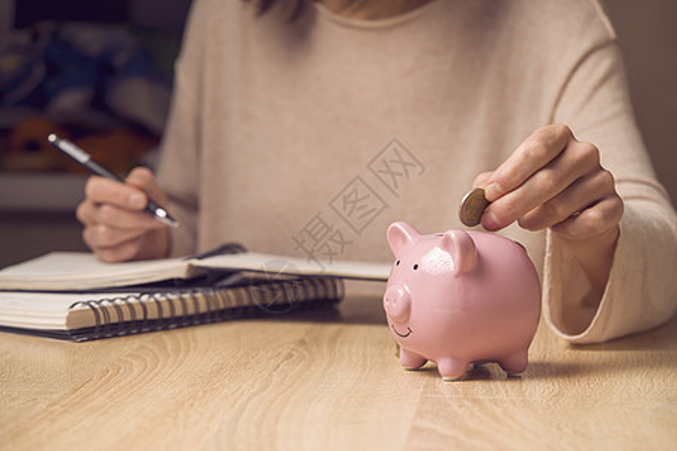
The pink piggy bank: how wide? Tell me briefly.
That'd be about 8.8 cm.
the pink piggy bank or the notebook spiral binding nearer to camera
Tell me briefly.
The pink piggy bank is in front.
Distance of the black pen from the lens? Tell me briefly.
Close to 100.5 cm.
